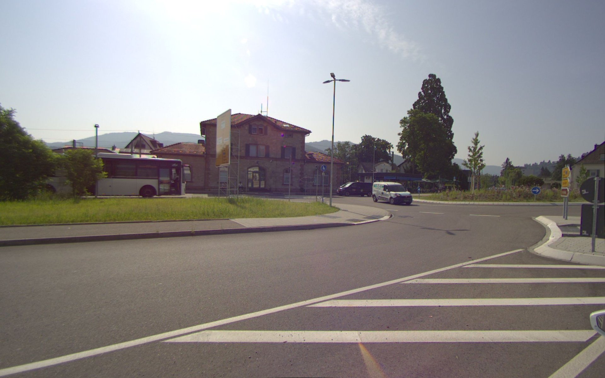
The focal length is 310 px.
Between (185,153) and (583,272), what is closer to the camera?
(583,272)

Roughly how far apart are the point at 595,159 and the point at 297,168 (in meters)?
81.9

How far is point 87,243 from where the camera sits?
303 inches

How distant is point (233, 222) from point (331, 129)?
10980mm

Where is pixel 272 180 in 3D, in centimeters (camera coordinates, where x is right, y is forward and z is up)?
(-467, 4440, 146)

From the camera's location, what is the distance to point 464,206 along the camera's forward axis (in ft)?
69.4

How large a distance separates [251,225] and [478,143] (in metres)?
31.4

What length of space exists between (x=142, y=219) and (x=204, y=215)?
230 cm

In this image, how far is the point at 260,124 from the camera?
157 feet

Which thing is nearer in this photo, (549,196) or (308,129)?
(549,196)

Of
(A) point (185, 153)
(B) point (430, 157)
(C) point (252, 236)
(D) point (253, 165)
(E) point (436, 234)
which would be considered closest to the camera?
(C) point (252, 236)

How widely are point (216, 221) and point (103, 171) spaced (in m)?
12.0

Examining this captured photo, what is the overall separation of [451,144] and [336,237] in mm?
79274

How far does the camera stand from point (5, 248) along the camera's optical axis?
6.96 metres

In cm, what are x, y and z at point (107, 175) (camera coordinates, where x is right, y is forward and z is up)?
(-1396, 2197, 108)

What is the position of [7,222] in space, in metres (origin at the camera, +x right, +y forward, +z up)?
(-8.80, 9.19, -0.89)

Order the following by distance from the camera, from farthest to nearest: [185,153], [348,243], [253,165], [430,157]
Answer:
[430,157], [253,165], [185,153], [348,243]

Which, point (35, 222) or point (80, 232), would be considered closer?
point (80, 232)

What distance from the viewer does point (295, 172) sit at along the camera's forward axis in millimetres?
45582

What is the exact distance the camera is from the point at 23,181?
16648 mm

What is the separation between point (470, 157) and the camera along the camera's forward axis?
112 feet

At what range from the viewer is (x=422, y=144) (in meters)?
68.2

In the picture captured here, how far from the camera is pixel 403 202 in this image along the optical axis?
25.4m
